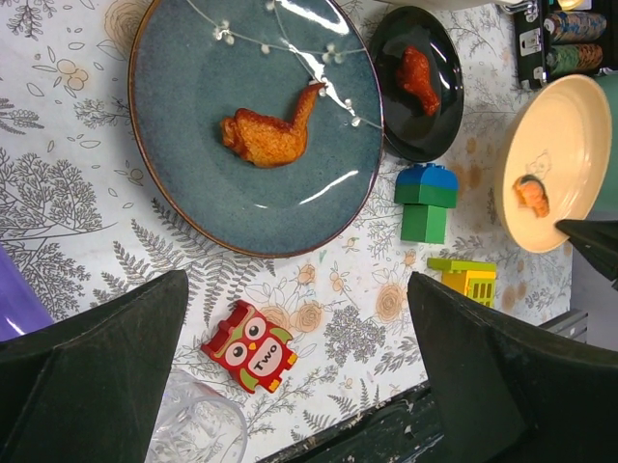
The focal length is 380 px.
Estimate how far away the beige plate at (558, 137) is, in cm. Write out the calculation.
True size ≈ 19.2 cm
Edges: (520, 246), (585, 77)
Size in pixels = √((585 - 520)² + (246 - 77)²) = 181 px
Depth = focal length × true size / size in pixels = 380 × 19.2 / 181 = 40.3 cm
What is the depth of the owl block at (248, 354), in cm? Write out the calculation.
True size ≈ 4.9 cm
Edges: (232, 376), (273, 323)
Size in pixels = √((273 - 232)² + (376 - 323)²) = 67 px
Depth = focal length × true size / size in pixels = 380 × 4.9 / 67 = 27.8 cm
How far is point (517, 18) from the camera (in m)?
0.497
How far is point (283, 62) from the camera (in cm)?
29.6
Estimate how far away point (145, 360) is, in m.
0.111
